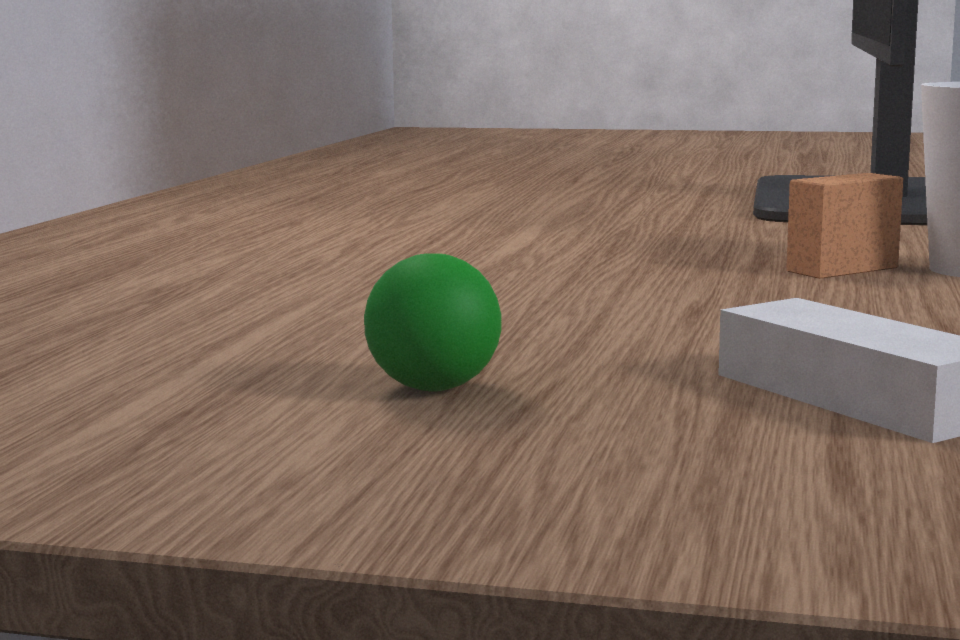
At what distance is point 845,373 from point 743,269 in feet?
1.012

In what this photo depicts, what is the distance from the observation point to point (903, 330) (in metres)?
0.547

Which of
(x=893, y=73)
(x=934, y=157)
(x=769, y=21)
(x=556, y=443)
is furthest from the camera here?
(x=769, y=21)

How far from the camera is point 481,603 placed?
1.243 feet

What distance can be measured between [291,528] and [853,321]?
0.260 metres

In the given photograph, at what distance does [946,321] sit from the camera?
691 mm

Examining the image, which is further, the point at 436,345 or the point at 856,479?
the point at 436,345

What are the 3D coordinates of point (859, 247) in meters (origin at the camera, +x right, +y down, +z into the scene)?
(0.223, -0.043, 0.814)

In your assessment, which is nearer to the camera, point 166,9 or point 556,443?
point 556,443

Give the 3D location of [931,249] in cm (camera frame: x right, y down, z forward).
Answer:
(26.7, -4.2, 82.0)

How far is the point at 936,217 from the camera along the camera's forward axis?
80.8cm

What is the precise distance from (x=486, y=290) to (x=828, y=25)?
4.259 feet

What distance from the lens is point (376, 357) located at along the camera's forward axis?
0.562 metres

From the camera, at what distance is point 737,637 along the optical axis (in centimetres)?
36.3

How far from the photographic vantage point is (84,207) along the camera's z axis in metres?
1.112

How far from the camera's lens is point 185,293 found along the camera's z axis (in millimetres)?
779

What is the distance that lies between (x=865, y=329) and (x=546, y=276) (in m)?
0.294
